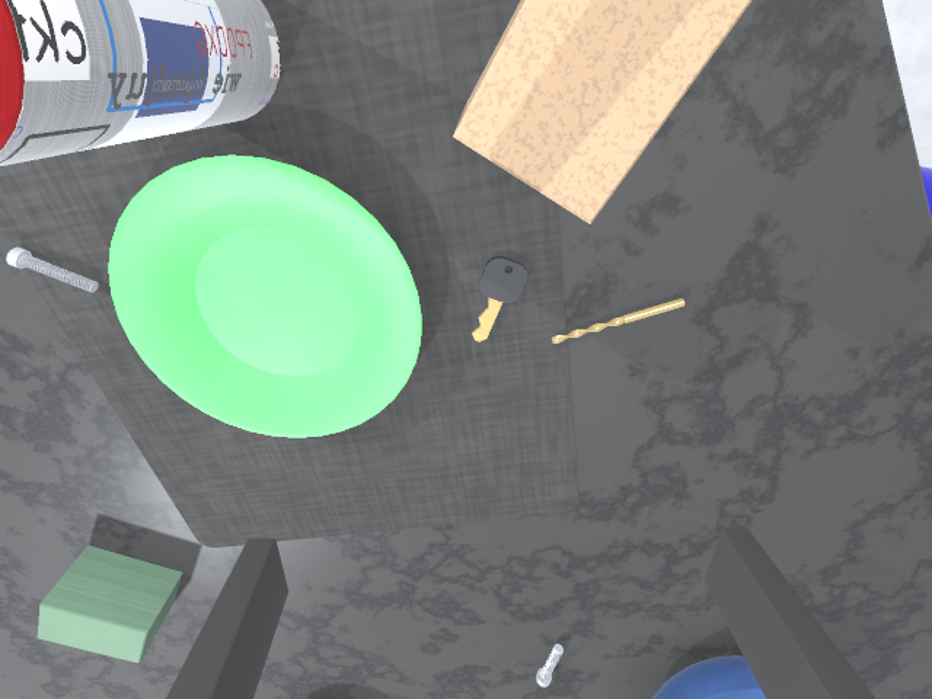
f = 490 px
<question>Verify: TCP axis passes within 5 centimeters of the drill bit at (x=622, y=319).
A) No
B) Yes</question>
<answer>A)</answer>
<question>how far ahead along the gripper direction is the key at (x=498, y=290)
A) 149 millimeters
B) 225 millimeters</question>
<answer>A)</answer>
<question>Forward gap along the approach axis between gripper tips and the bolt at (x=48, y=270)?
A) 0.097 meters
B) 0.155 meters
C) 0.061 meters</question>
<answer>B)</answer>
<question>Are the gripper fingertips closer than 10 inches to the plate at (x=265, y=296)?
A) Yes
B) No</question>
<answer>A)</answer>
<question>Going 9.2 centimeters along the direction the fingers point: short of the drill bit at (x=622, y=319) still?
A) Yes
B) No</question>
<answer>A)</answer>
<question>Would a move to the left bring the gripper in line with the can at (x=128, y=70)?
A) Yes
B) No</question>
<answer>A)</answer>
